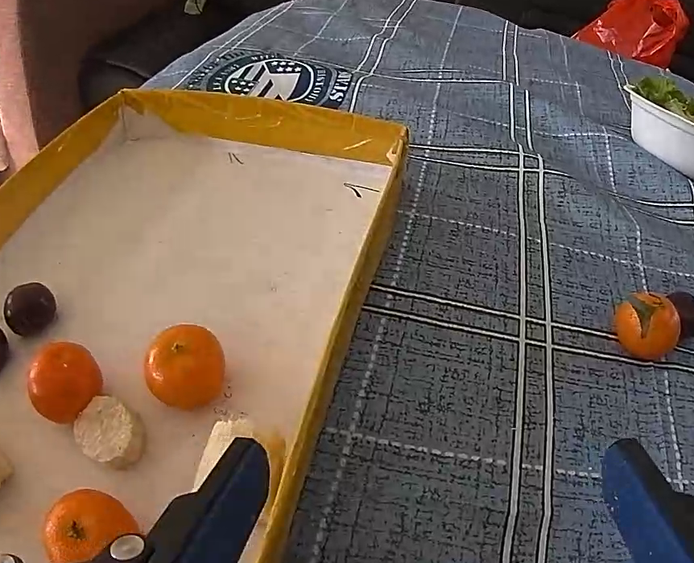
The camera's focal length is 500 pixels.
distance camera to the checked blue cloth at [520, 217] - 310 millimetres
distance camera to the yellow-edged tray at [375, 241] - 236 millimetres
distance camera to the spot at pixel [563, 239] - 297 millimetres
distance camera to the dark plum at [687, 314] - 230 millimetres
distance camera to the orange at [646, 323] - 213 millimetres
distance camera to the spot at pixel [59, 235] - 270 millimetres
